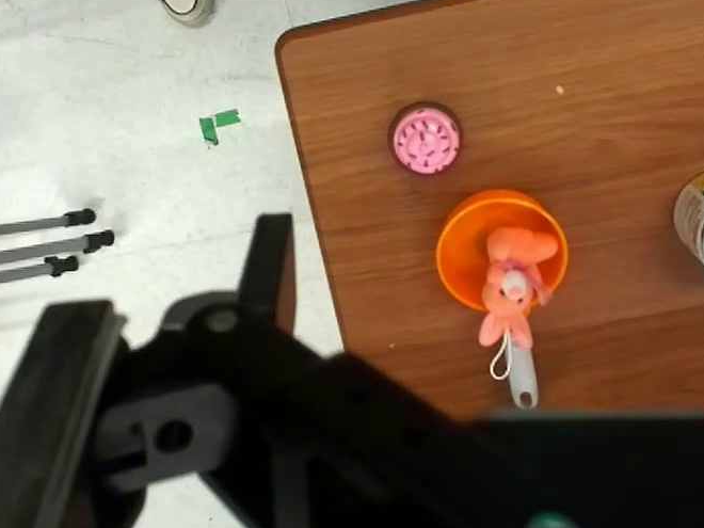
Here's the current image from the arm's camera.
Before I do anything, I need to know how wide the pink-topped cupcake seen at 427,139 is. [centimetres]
Close to 4.7 cm.
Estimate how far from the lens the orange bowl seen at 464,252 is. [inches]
The depth is 22.4 in.
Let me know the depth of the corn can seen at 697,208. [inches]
Looks like 20.3 in.
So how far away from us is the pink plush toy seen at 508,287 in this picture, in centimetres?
I'd estimate 52.8 cm.
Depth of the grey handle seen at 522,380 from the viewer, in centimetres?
55.9 cm.
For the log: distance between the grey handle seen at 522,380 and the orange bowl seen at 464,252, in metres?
Looks like 0.099 m.
